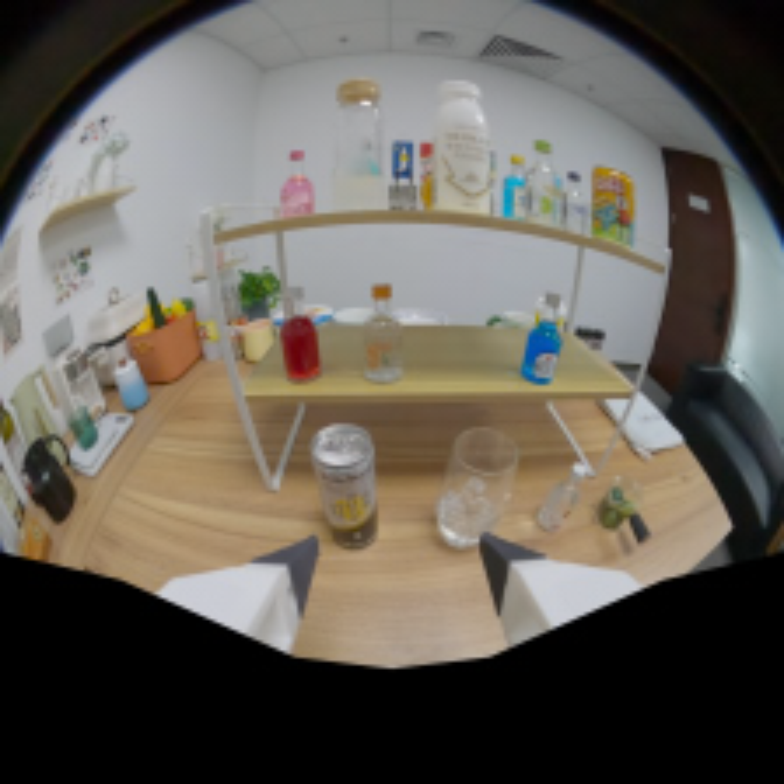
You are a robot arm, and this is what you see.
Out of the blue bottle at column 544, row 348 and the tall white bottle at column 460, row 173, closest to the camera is the tall white bottle.
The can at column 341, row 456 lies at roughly 9.6 in from the camera.
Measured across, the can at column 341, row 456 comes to 1.8 in.
